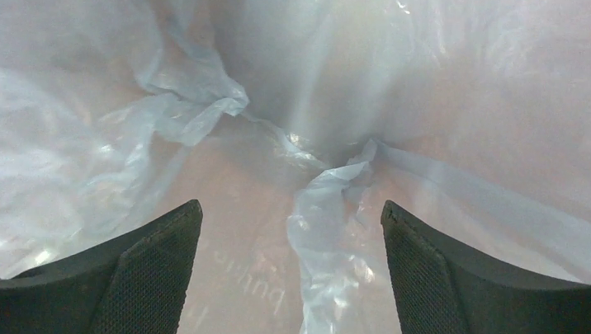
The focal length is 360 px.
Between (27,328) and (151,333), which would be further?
(151,333)

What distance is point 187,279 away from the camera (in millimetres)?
132

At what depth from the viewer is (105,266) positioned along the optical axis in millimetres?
80

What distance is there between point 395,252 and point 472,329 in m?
0.057

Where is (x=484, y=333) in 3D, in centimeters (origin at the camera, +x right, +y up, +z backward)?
(3.4, -3.0, -6.4)

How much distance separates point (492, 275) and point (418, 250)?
0.029 m

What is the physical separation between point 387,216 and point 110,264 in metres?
0.095

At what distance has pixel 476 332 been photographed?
2.62 inches

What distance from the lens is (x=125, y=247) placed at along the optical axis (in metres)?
0.093

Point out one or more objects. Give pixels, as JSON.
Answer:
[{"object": "bag", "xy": [325, 228]}]

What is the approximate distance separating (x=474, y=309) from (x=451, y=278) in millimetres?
11

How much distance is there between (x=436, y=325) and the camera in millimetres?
87

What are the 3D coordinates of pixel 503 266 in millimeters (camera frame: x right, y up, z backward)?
(47, -23, -79)

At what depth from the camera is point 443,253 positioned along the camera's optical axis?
0.087 m

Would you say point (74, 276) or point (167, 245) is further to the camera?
point (167, 245)

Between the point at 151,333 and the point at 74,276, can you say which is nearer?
the point at 74,276

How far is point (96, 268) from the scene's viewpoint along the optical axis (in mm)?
78

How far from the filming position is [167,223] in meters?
0.114
